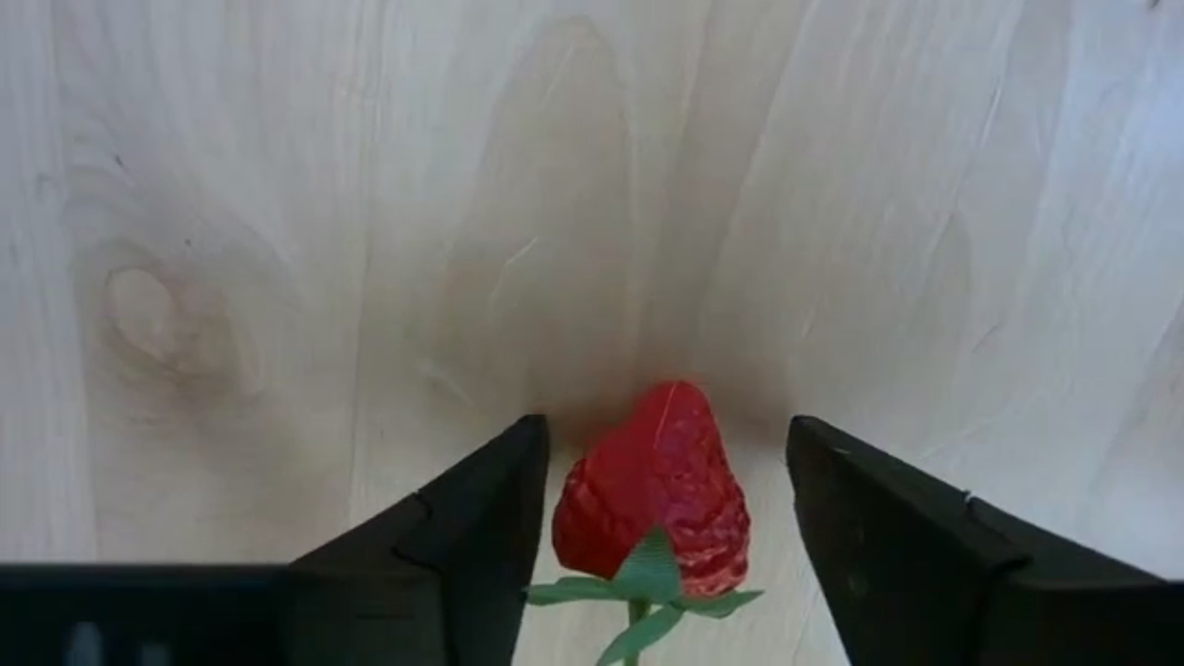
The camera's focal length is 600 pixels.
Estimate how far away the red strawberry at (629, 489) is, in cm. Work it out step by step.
Physical size: about 2.8 cm
Edge pixels: (565, 489), (739, 489)
Apparent size = 739 - 565 = 174 px
Depth = focal length * physical size / apparent size = 600 * 2.8 / 174 = 9.7 cm
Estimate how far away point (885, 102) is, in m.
0.09
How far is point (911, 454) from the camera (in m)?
0.12
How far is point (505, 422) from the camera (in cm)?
10.6
